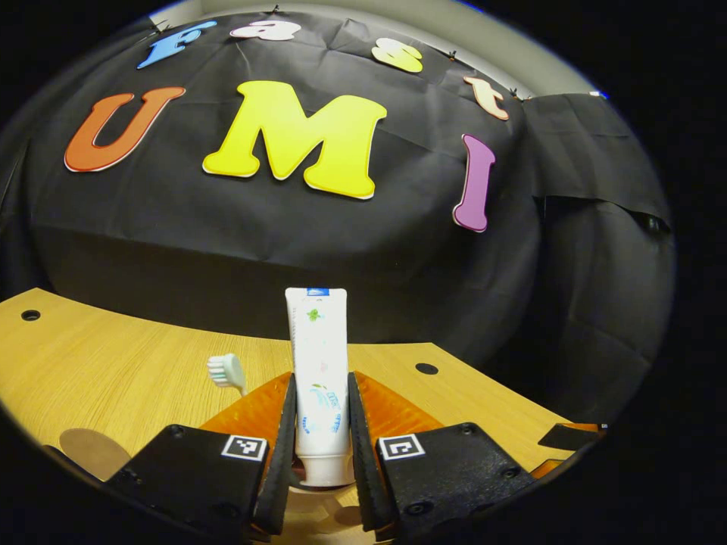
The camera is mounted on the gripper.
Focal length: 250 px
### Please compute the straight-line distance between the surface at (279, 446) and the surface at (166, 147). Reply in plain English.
Roughly 546 millimetres.

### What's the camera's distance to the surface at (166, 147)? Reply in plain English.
291 millimetres or so.

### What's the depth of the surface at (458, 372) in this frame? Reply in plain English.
Close to 472 millimetres.

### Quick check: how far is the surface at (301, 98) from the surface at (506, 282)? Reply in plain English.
roughly 802 millimetres

